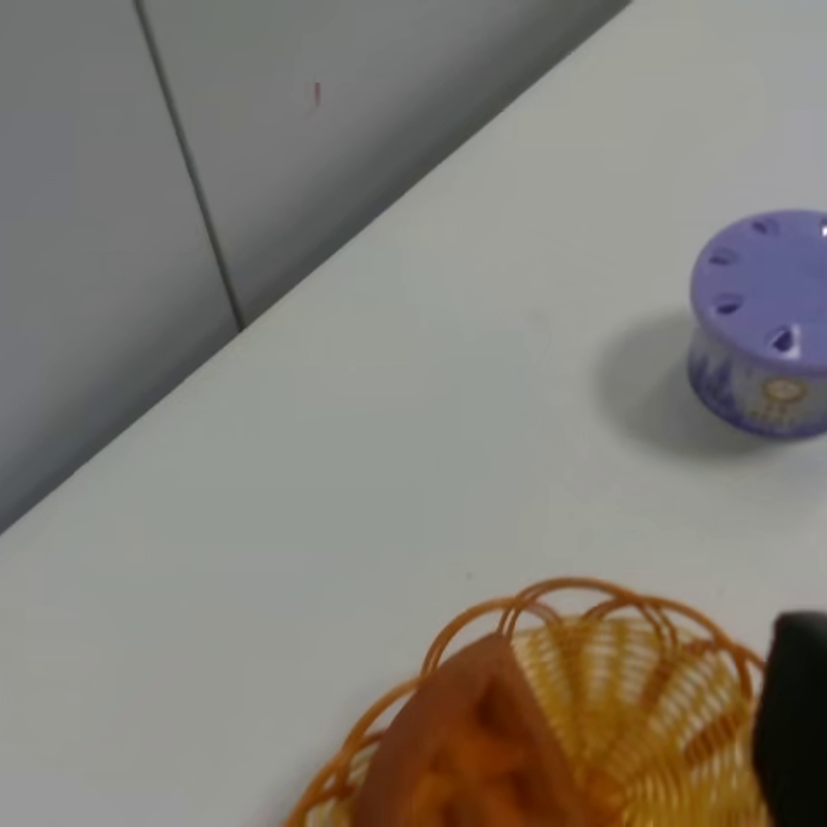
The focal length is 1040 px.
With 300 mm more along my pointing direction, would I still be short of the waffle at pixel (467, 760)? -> no
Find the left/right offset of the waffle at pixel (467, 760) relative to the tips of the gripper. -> 44 mm right
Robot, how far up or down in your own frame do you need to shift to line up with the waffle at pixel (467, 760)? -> 133 mm down
